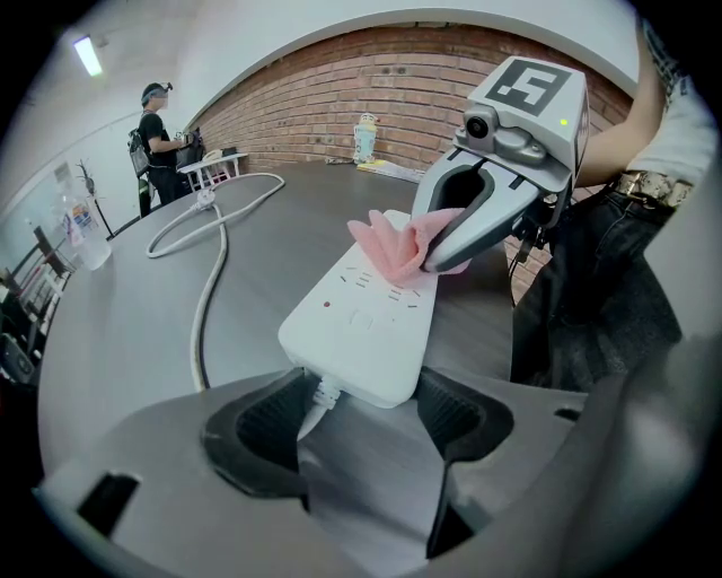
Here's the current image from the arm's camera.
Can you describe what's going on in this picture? A gripper holds a pink cloth against a white power strip on a grey table, with another gripper in the foreground and a person standing in the background near a brick wall.
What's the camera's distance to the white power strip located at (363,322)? 10cm.
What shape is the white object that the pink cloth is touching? It is a flat, elongated rectangle with rounded corners.
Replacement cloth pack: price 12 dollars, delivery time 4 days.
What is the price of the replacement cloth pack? 12 dollars
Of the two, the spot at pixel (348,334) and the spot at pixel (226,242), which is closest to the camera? The spot at pixel (348,334).
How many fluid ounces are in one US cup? 8 fluid ounces
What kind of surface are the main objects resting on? They are on a smooth, dark grey tabletop.
